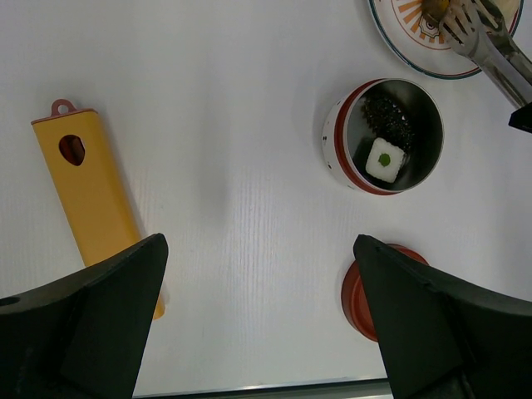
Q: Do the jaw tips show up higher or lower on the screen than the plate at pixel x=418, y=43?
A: The jaw tips are lower in the picture.
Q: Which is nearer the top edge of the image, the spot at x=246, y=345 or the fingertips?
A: The fingertips are nearer the top of the image than the spot at x=246, y=345.
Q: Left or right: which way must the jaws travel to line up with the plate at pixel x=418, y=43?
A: I'd say right.
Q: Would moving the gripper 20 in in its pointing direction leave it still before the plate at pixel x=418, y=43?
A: no
